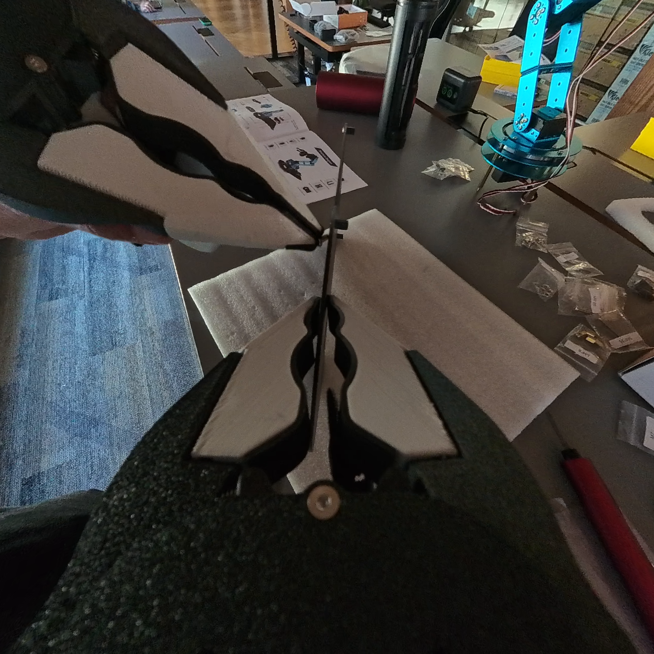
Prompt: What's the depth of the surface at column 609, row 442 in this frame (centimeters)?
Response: 23.7

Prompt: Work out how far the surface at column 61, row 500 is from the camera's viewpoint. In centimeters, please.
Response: 27.5

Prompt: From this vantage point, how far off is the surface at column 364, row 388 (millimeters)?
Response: 81

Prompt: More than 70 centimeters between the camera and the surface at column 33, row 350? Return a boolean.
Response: True

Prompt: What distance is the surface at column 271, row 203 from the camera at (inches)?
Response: 4.9

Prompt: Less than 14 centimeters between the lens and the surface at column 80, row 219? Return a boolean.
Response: True

